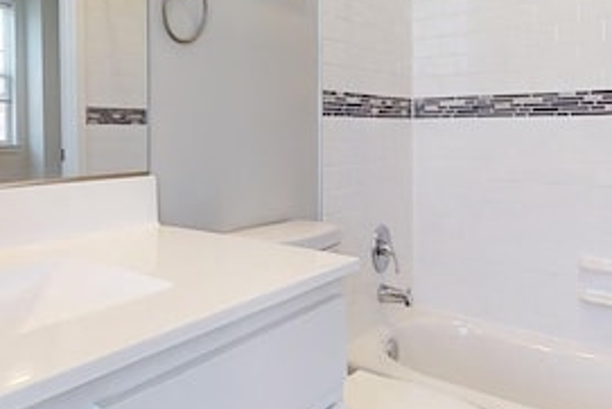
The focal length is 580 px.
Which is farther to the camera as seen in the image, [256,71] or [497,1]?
[497,1]

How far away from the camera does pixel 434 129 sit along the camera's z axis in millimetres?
2404

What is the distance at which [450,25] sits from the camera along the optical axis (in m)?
2.32

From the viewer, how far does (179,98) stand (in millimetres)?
1345

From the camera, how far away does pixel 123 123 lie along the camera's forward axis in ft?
4.00

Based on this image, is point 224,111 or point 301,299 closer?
point 301,299

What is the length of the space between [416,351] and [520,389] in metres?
0.35

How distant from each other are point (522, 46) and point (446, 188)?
0.60 m

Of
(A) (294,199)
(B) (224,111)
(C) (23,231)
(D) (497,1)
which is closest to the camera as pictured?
(C) (23,231)

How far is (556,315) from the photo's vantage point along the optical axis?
2.26 m

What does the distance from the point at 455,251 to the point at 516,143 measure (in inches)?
18.7

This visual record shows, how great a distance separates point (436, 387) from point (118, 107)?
3.82 feet

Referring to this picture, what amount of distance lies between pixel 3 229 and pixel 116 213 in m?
0.26

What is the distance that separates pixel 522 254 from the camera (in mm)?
2296

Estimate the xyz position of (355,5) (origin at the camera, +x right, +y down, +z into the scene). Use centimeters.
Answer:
(16, -70, 201)

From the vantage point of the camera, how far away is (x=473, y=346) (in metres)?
2.31

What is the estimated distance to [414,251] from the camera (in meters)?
2.48

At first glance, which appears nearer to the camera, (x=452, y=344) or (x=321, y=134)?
(x=321, y=134)

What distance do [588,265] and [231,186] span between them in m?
1.31

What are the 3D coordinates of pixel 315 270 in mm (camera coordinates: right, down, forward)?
(4, 92, 908)

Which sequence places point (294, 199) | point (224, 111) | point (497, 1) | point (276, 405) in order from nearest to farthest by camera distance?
point (276, 405), point (224, 111), point (294, 199), point (497, 1)

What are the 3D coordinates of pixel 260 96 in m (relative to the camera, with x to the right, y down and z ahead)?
(-0.14, -0.31, 1.61)

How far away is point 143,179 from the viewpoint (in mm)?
1252
